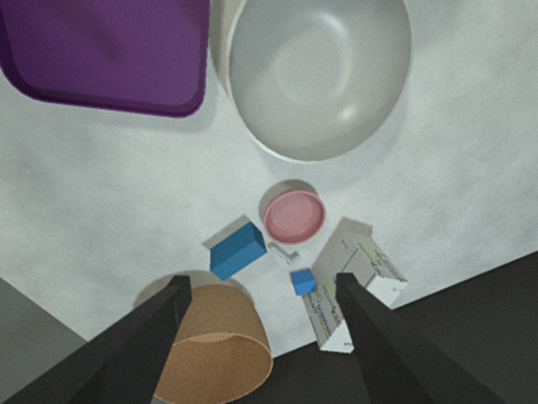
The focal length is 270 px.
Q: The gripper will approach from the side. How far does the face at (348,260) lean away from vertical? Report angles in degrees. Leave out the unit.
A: 0
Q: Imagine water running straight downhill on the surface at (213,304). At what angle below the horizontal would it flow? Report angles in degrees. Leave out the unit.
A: 81
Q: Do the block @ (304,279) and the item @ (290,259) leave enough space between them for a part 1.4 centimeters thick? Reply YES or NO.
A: YES
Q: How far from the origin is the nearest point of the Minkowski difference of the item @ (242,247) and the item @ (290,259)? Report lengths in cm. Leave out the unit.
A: 2.2
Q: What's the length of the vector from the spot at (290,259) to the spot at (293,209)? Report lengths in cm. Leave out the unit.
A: 7.7
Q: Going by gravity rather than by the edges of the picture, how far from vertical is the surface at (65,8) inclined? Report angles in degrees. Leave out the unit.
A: 90
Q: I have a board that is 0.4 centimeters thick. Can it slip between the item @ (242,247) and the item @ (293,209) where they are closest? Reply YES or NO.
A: YES
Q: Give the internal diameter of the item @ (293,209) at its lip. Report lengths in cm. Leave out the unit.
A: 7.2
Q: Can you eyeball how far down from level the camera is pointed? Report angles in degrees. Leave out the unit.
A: 58
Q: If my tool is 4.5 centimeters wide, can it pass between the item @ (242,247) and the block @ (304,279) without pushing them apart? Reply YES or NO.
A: YES
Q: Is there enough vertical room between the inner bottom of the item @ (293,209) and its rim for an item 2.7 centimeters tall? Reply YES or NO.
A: NO
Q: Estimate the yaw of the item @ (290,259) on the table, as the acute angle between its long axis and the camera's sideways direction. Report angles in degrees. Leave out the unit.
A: 47
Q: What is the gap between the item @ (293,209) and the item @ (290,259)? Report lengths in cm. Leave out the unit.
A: 1.5
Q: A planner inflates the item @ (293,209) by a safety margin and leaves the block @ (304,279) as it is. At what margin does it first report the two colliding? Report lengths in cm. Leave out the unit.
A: 6.7
